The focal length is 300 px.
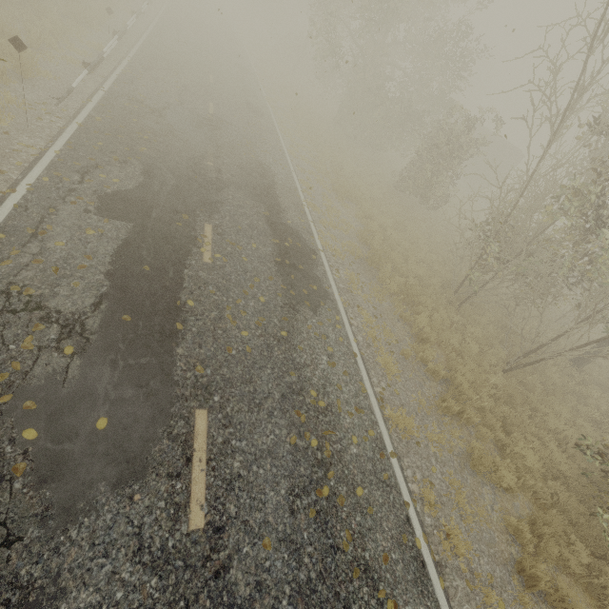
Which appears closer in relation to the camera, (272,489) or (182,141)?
(272,489)

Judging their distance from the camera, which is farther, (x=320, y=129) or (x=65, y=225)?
(x=320, y=129)

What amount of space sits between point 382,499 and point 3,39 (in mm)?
16019

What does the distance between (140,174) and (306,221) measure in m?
5.25

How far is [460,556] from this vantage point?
525 cm

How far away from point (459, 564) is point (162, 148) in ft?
40.7

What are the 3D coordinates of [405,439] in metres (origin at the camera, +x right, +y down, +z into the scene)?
(2.16, 2.86, 6.48)

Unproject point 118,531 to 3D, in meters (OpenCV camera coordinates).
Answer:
(-2.08, 2.53, 3.40)

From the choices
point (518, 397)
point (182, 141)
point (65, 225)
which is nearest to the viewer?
point (65, 225)

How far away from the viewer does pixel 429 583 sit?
461 centimetres

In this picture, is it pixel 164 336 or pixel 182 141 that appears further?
pixel 182 141

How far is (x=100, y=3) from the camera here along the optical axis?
16984 mm

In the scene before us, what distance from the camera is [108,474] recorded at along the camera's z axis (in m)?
3.69

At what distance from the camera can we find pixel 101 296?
5227 millimetres

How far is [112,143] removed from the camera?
8.53m

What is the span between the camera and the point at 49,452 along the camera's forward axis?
359cm

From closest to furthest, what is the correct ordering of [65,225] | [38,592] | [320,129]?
[38,592] < [65,225] < [320,129]

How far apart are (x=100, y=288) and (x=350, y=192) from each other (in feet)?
39.6

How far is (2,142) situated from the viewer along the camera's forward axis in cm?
696

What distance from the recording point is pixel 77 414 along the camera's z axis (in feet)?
13.0

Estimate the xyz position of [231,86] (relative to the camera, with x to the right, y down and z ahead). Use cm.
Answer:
(-428, -1283, 1789)

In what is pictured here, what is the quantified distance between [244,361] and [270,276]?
268 cm
